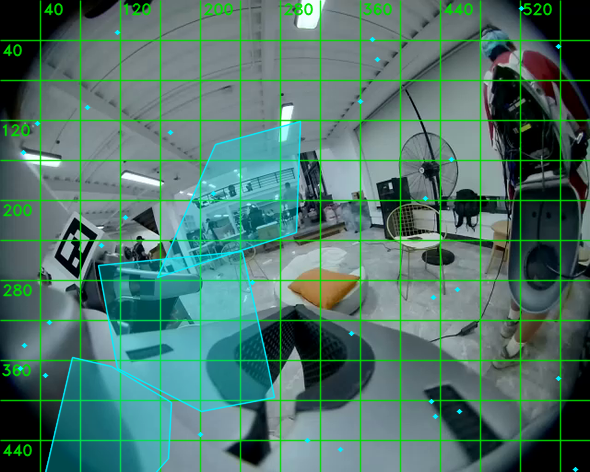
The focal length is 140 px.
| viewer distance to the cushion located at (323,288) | 1.0m. |
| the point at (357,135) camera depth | 2.9m. |
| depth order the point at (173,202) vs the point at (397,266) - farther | The point at (173,202). |
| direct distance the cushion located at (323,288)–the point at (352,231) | 2.8m. |
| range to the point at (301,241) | 3.8m. |
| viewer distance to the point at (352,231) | 3.5m. |
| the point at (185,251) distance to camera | 3.6m. |
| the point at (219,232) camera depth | 3.9m. |
